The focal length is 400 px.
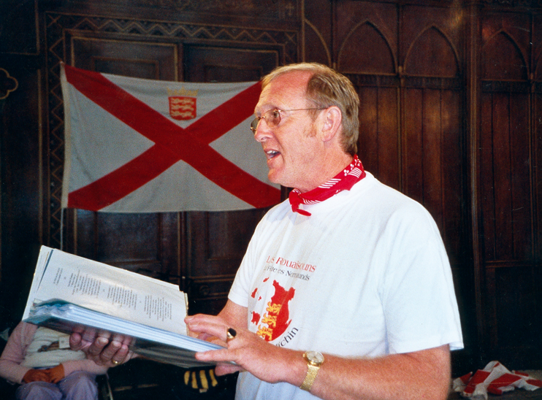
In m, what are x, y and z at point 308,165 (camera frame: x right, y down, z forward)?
(0.12, -0.11, 1.23)

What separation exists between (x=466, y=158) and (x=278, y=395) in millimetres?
3358

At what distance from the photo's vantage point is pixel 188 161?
3.10 meters

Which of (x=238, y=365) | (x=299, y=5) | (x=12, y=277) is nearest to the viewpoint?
(x=238, y=365)

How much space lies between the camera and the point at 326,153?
1.24m

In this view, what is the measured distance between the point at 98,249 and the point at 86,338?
2468 millimetres

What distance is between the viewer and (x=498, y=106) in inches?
148

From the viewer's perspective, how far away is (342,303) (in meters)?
0.97

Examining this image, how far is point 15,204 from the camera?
295 centimetres

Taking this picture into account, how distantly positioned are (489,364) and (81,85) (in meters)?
3.96

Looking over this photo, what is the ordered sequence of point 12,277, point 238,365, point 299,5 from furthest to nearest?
point 299,5
point 12,277
point 238,365

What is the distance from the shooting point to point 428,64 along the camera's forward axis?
3695mm

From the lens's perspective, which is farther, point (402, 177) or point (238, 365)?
point (402, 177)

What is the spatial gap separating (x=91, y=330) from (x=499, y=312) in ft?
12.9

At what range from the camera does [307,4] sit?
346 centimetres

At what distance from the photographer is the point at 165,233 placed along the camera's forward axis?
3271 millimetres

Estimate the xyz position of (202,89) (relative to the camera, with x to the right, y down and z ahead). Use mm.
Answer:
(-538, -872, 3170)

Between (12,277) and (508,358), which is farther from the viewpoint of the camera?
(508,358)

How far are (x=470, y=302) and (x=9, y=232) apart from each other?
3868 millimetres

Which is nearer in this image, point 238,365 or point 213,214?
point 238,365

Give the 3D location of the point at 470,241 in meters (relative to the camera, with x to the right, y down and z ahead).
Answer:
(1.84, 0.38, 3.71)

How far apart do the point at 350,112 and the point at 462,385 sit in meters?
2.96

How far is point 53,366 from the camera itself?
2.39 metres
